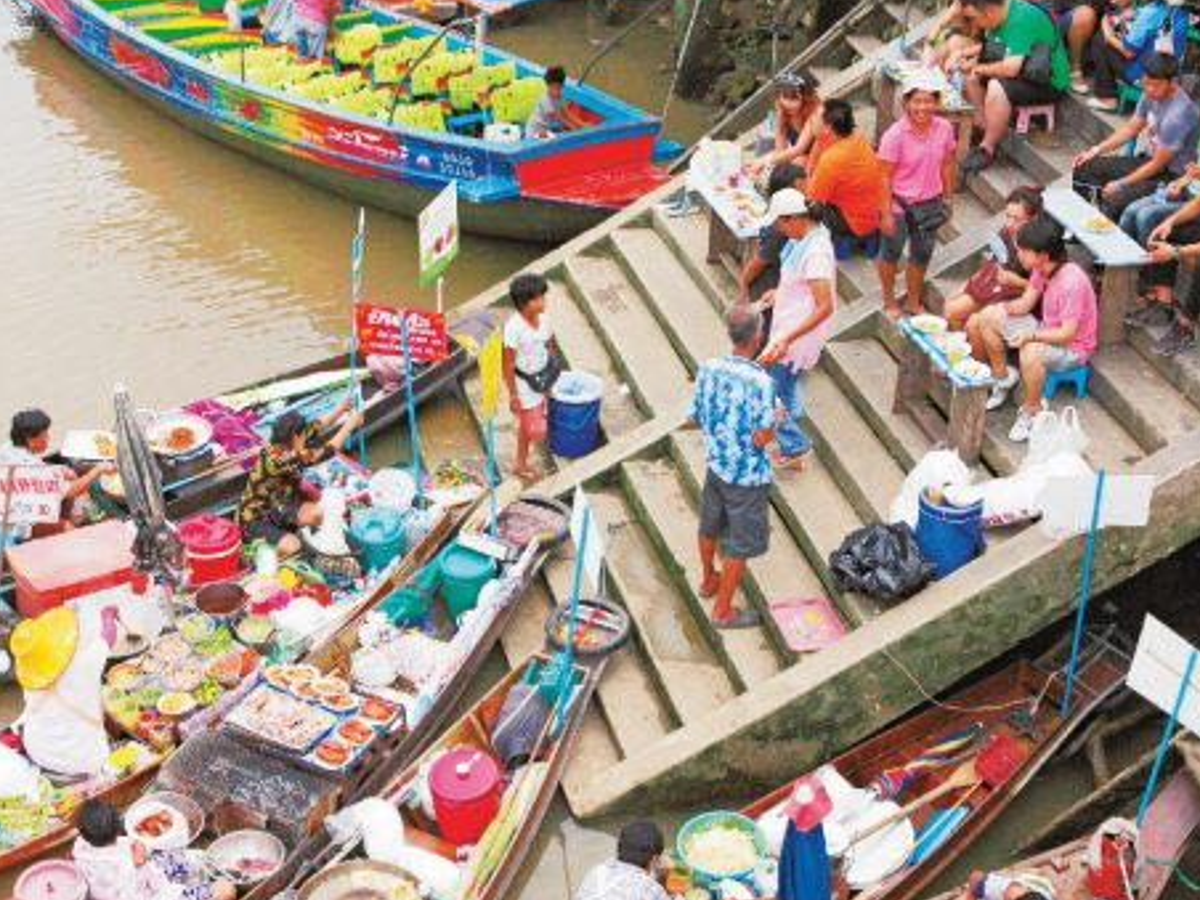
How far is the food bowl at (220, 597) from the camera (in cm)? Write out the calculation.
Edges: (194, 598), (247, 598)
Physical size ~ 34.3 cm
Size in pixels = 247 - 194 = 53 px
Focal length ~ 1640 px
Distance = focal length * physical size / size in pixels = 1640 * 34.3 / 53 = 1061.4 cm
